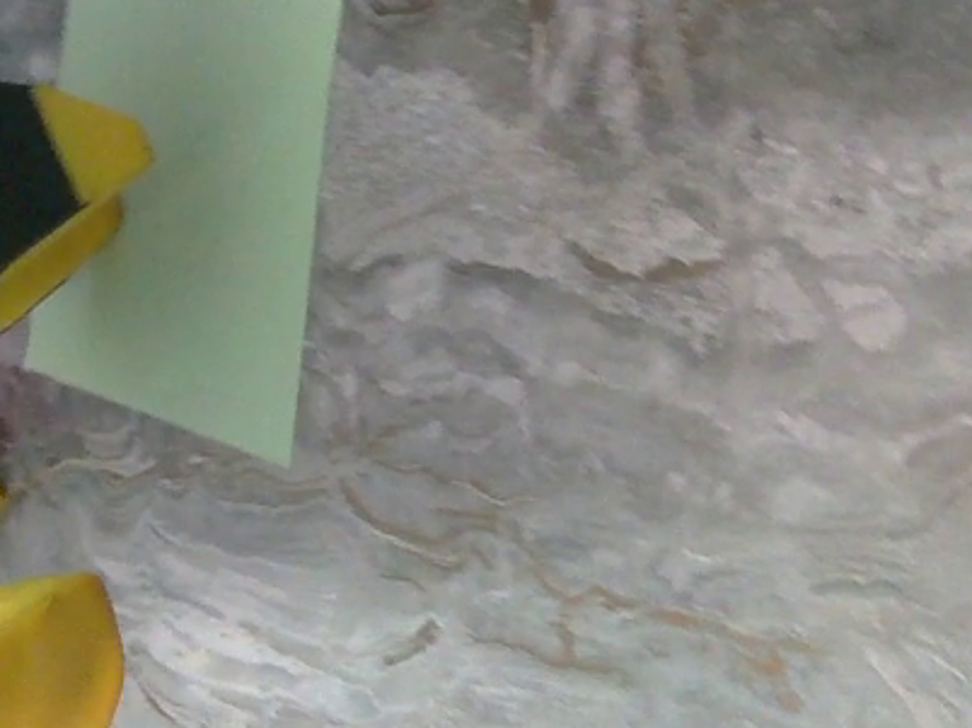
Check whether the sheet at x=194, y=136 lies right of the TCP.
[a] Yes
[b] No
=> b
How much approach distance remains between the fingertips and the sheet at x=194, y=136?
[a] 42.2 in
[b] 9.8 in
[c] 20.4 in
=> b
